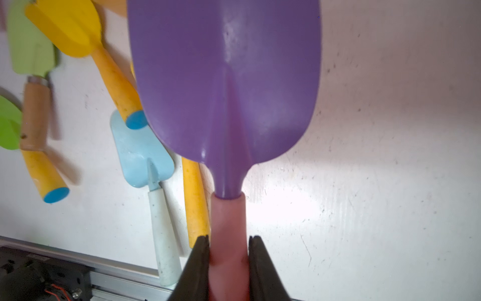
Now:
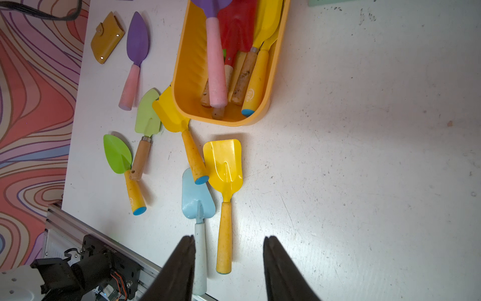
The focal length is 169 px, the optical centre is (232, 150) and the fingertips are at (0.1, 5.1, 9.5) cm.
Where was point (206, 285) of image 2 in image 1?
[180, 268]
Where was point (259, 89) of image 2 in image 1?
out of view
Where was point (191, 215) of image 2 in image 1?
[140, 181]
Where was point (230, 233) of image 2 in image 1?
[201, 192]
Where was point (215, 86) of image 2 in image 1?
out of view
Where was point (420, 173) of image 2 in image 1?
out of view
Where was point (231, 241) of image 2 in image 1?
[205, 202]
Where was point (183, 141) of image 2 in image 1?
[97, 66]
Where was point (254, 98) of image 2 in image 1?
out of view
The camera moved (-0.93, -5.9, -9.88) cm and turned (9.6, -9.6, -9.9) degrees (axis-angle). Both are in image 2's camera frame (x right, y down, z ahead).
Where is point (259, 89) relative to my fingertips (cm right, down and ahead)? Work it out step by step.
In image 1: out of view, so can't triangulate
Depth: about 26.5 cm
Right of the camera: about 4.2 cm
Down from the camera: about -9.0 cm
Offset = (right, down, depth) - fingertips = (4.2, -9.0, 26.5) - (0.1, 5.1, 9.5) = (4.1, -14.1, 17.0) cm
If I closed now, would that point be between the fingertips? no
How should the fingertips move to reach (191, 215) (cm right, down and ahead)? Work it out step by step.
In image 1: (140, 181)
Lens distortion: small
With the camera's turn undone = (140, 181) rotated by (-9.6, 9.6, 9.9) degrees = (165, 194)
Disparity in x = 165 - 191 = -26 px
Pixels from centre = 165 - 232 = -67 px
Depth = (focal length * move right - pixels from centre * move ahead) / disparity = (169 * (-0.93) - (-67) * (-9.88)) / (-26) = (-157.17 - 661.96) / (-26) = -819.13 / (-26) = 31.5 cm
Right of the camera: about -7.7 cm
Down from the camera: about 11.3 cm
Offset = (right, down, depth) - fingertips = (-7.7, 11.3, 31.5) - (0.1, 5.1, 9.5) = (-7.8, 6.2, 22.0) cm
If I closed now, would that point be between the fingertips? no
